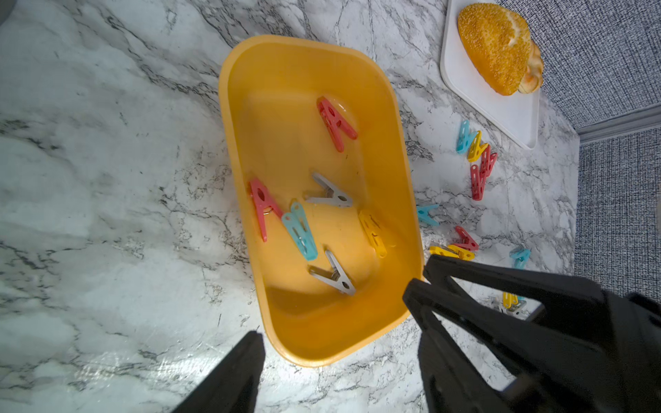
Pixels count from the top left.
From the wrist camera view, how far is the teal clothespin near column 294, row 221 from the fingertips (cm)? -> The teal clothespin near column 294, row 221 is located 15 centimetres from the end effector's fingertips.
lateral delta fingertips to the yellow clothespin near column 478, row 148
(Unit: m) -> The lateral offset of the yellow clothespin near column 478, row 148 from the gripper fingertips is 0.23 metres to the right.
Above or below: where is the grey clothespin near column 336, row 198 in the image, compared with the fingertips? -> In the image, the grey clothespin near column 336, row 198 is above the fingertips.
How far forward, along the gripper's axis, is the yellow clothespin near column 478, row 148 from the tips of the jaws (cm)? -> Measured along the approach axis, the fingertips are short of the yellow clothespin near column 478, row 148 by 32 centimetres.
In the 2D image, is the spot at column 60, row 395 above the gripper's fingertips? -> No.
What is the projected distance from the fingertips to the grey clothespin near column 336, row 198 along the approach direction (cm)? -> The forward distance from the fingertips along the gripper's pointing direction to the grey clothespin near column 336, row 198 is 17 centimetres.
